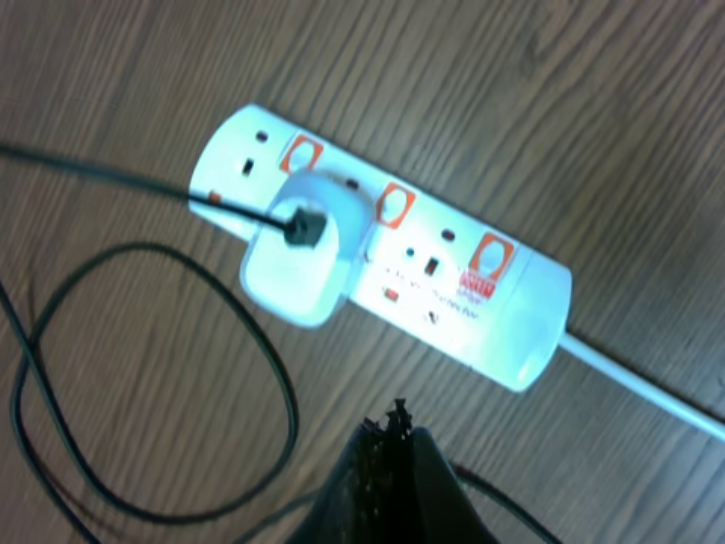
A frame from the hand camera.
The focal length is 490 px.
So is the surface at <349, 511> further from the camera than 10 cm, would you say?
no
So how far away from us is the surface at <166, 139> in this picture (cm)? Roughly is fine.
30 cm
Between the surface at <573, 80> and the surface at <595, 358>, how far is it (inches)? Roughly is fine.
5 in
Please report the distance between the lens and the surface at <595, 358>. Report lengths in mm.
234 mm
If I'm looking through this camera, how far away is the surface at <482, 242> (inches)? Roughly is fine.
9 in
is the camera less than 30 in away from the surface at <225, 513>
yes
